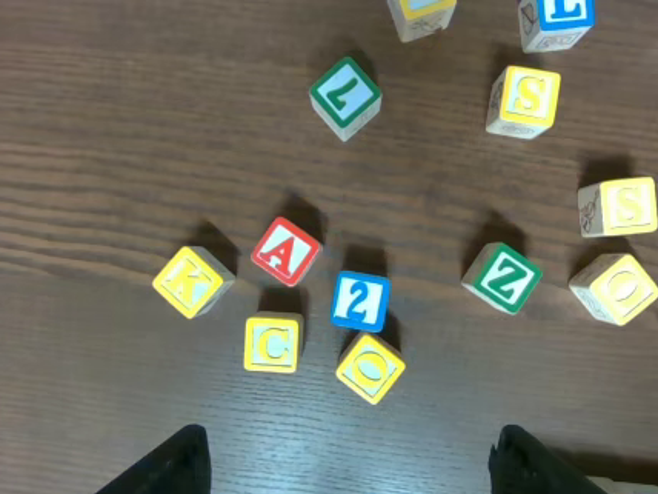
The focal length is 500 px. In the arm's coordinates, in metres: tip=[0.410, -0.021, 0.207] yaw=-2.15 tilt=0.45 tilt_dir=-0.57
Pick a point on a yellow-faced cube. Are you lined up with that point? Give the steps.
Yellow-faced cube: at (371, 363)
Going straight down, the gripper lands at: (344, 329)
Gap right in the picture: about 0.015 m
Gap up in the picture: about -0.015 m
Picture right, in the arm's axes = (cos(yaw), sin(yaw)) = (cos(-2.15), sin(-2.15)) = (-0.547, -0.837)
Picture up, in the arm's axes = (-sin(yaw), cos(yaw)) = (0.837, -0.547)
Move = gap right * picture right + gap up * picture up = 0.015 * (-0.547, -0.837) + (-0.015) * (0.837, -0.547) = (-0.021, -0.004) m
Target = tip + move = (0.410, -0.021) + (-0.021, -0.004) = (0.389, -0.025) m
Length of the move = sqrt((-0.021)^2 + (-0.004)^2) = 0.021 m
Lined up (within 0.02 m)? 0.021 >= 0.02, so no
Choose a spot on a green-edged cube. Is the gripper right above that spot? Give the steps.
Green-edged cube: at (501, 277)
Going straight down, the gripper lands at: (344, 329)
Gap right in the picture: about 0.087 m
Gap up in the picture: about 0.033 m
Picture right, in the arm's axes = (cos(yaw), sin(yaw)) = (cos(-2.15), sin(-2.15)) = (-0.547, -0.837)
Picture up, in the arm's axes = (-sin(yaw), cos(yaw)) = (0.837, -0.547)
Move = gap right * picture right + gap up * picture up = 0.087 * (-0.547, -0.837) + 0.033 * (0.837, -0.547) = (-0.020, -0.091) m
Target = tip + move = (0.410, -0.021) + (-0.020, -0.091) = (0.390, -0.112) m
Length of the move = sqrt((-0.020)^2 + (-0.091)^2) = 0.093 m
Lined up (within 0.02 m)? 0.093 >= 0.02, so no
